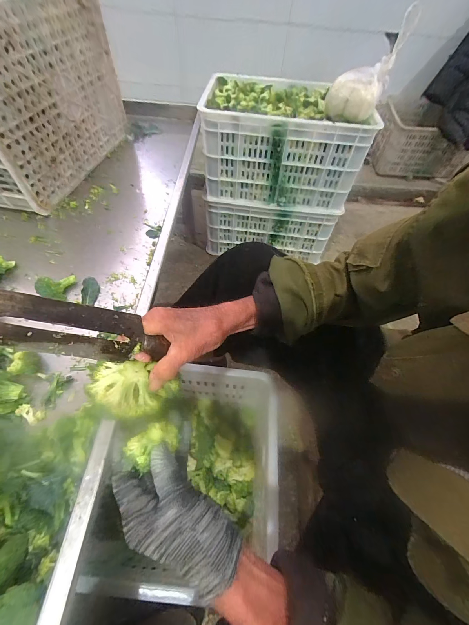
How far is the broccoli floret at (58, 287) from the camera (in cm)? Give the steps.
Endpoints: (34, 286), (76, 284)
Real size ≈ 8.0 cm
Size in pixels = √((76 - 34)² + (286 - 284)²) = 42 px
Focal length ≈ 260 px
Distance = focal length · real size / size in pixels = 260 · 8.0 / 42 = 49.5 cm
